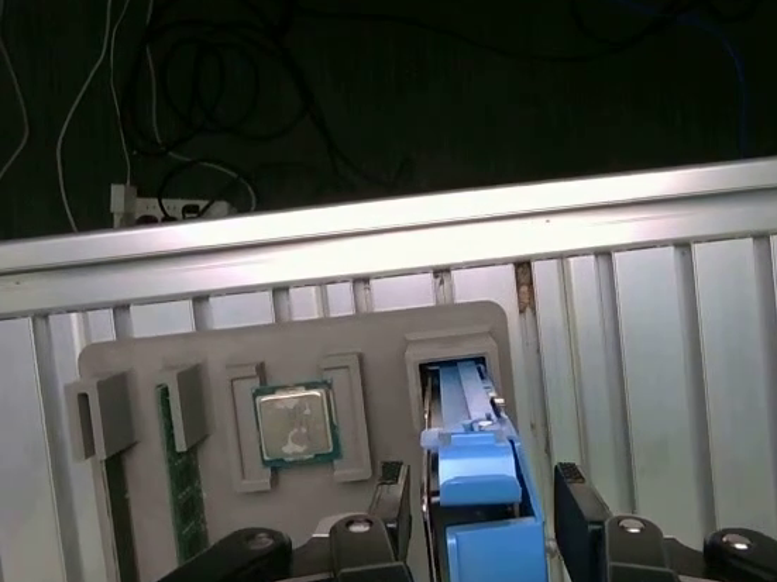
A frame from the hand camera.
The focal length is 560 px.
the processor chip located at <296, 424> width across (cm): 3
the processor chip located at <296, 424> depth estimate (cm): 26
